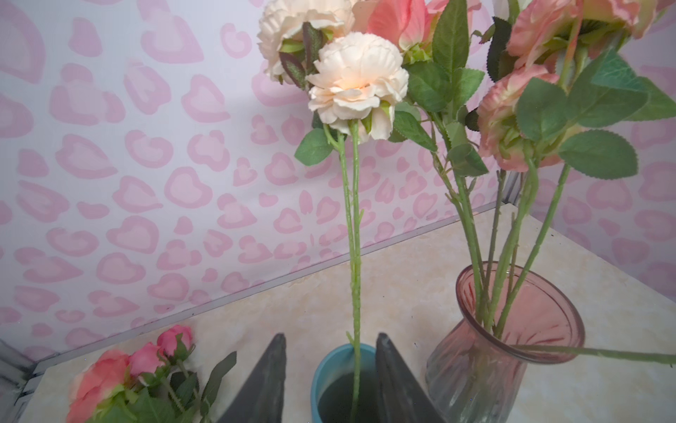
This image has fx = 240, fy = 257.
From the camera's view, which side of the pink vase @ [475, 372] should you push, right or left, to slide it toward the blue vase @ [334, 371]?
Answer:
right
If the camera fired its flash, would the rose @ [360, 83] catch more of that light than the pink vase @ [475, 372]?
Answer:
yes
If every pixel's y is replaced by the image height minus y, which side of the blue vase @ [334, 371] does the pink vase @ [475, 372] land on, right or left?
Answer:
right
Cropping away the lower part of the picture bit by bit, which of the pink vase @ [475, 372] or the rose @ [360, 83] is the last to remain?
Answer:
the rose
When adding a border on one side to centre the stem @ [543, 230], which side gets the border, left or right?
Answer:
right
